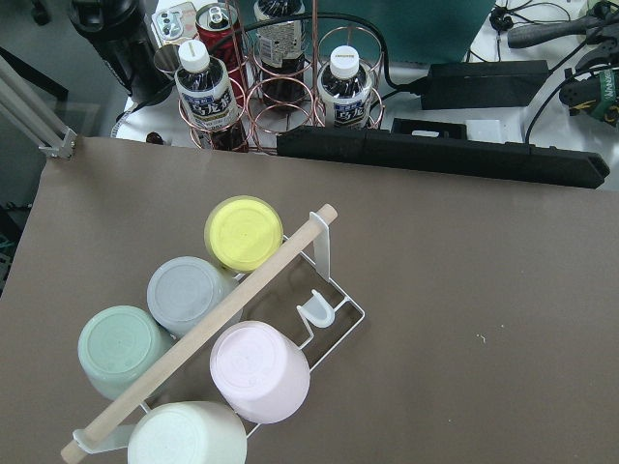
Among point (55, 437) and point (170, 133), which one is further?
point (170, 133)

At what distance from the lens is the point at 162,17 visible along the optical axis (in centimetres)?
75.4

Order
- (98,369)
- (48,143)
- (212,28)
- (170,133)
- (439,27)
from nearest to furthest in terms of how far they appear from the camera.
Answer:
1. (98,369)
2. (48,143)
3. (212,28)
4. (439,27)
5. (170,133)

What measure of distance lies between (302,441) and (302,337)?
102 mm

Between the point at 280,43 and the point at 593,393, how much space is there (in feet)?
1.73

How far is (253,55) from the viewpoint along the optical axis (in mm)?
601

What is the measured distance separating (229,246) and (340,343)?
191 mm

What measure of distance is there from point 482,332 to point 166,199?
39.0 cm

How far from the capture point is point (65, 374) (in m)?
0.47

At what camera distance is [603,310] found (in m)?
0.49

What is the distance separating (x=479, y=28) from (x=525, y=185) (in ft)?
0.75

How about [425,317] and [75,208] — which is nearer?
[425,317]

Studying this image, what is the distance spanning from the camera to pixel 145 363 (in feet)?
1.07

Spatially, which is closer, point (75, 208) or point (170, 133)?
point (75, 208)

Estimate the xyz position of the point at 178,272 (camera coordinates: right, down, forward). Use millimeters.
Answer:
(-101, 29, 345)

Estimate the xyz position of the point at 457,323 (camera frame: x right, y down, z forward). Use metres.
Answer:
(0.160, 0.096, 0.485)

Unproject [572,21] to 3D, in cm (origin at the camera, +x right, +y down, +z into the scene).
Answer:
(39.5, -32.1, 67.4)

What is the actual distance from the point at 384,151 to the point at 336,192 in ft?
0.24

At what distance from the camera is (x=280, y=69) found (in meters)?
0.60

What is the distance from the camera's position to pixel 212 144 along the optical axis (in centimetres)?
59.2

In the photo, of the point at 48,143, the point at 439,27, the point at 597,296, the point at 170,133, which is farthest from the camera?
the point at 170,133

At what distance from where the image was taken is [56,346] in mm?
482

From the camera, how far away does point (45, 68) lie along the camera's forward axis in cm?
164.8
